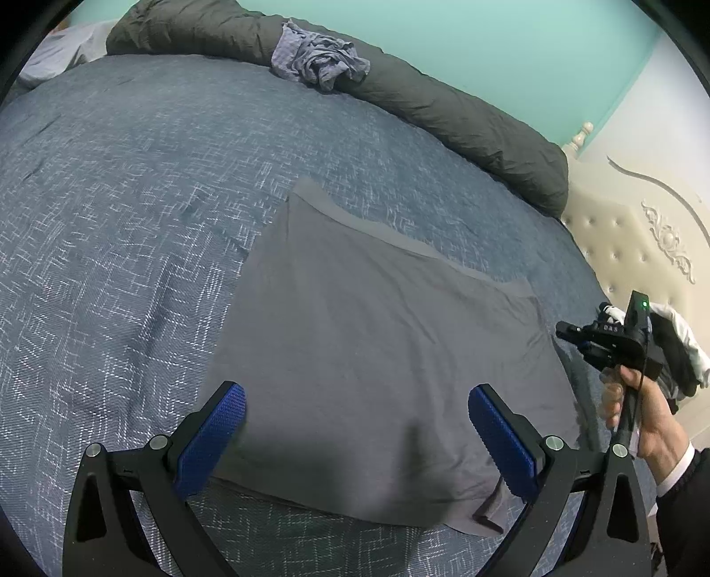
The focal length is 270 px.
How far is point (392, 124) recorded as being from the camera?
59.7 centimetres

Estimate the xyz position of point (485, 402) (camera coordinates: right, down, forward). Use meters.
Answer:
(0.052, 0.040, 0.096)

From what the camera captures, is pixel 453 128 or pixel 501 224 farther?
pixel 453 128

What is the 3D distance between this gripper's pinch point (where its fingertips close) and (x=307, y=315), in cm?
5.4

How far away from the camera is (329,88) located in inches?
21.21

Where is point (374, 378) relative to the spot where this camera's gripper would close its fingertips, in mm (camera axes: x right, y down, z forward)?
(11, 13, 34)

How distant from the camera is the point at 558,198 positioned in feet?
2.676

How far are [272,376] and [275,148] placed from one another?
255 millimetres

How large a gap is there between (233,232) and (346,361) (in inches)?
4.60

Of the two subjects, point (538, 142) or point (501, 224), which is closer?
point (501, 224)

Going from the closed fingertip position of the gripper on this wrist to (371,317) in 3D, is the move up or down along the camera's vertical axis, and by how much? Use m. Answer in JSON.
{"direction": "up", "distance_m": 0.024}

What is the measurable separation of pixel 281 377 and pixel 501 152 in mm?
966

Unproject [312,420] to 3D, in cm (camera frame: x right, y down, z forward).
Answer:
(-2.3, 6.2, 13.3)

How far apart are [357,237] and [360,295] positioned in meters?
0.063

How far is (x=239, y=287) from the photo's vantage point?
0.154m

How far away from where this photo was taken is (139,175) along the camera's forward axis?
0.154 m

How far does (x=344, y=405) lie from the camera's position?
146 millimetres

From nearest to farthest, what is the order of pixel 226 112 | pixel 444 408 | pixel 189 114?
pixel 444 408, pixel 189 114, pixel 226 112

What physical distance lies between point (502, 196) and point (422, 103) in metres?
0.371

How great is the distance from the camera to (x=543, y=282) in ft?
1.477

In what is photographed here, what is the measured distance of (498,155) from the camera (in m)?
0.740

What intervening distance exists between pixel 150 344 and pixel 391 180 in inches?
13.64

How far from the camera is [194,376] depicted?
0.386 feet

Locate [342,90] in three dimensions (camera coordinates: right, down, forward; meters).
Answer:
(-0.037, -0.569, 0.579)

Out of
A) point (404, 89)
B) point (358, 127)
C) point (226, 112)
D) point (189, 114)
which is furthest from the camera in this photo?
point (404, 89)

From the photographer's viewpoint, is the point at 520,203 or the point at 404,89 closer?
the point at 404,89

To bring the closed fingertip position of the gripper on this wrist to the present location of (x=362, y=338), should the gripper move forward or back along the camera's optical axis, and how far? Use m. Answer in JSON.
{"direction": "forward", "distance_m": 0.047}
